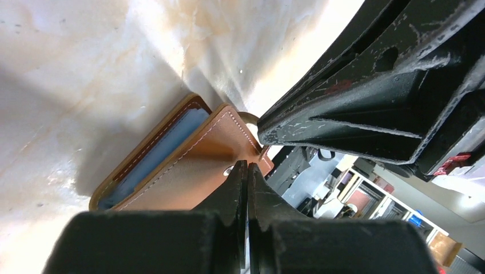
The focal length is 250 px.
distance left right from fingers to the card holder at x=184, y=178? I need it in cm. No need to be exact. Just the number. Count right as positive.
-3
